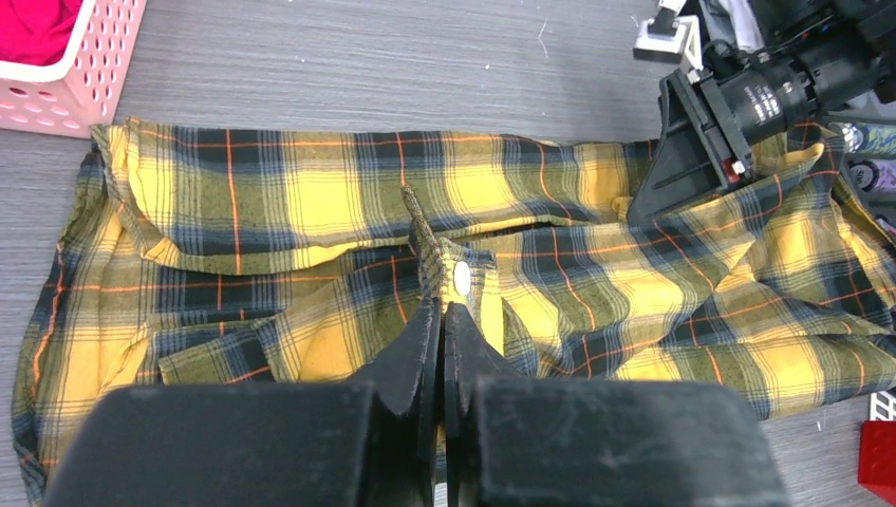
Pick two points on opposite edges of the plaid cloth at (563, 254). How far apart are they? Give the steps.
Real size ~ 70.8 cm
Edge pixels: (33, 317), (871, 219)
Size in pixels = sqrt((871 - 33)**2 + (317 - 219)**2) = 844 px
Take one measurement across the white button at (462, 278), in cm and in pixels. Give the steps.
Real size ~ 1.2 cm
Edge pixels: (462, 261), (462, 295)
Size in pixels = 295 - 261 = 34 px
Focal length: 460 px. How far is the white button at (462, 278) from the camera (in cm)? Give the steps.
Distance from the camera = focal length * real size / size in pixels = 460 * 1.2 / 34 = 16.2 cm
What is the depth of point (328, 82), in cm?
41.0
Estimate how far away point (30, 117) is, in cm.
30.3
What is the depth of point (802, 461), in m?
0.415
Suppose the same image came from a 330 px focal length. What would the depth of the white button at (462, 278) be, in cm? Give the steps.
Distance from the camera = focal length * real size / size in pixels = 330 * 1.2 / 34 = 11.6 cm
